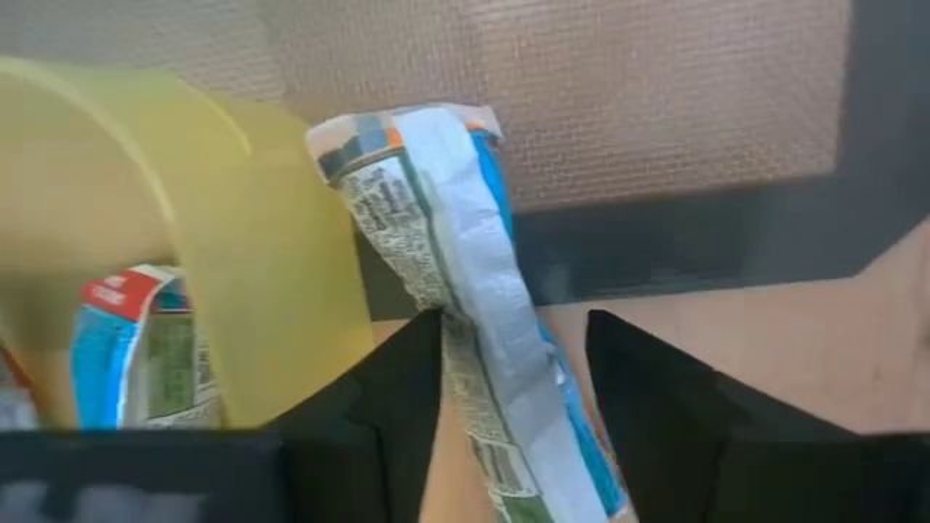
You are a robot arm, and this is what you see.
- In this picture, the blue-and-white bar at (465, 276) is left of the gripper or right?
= left
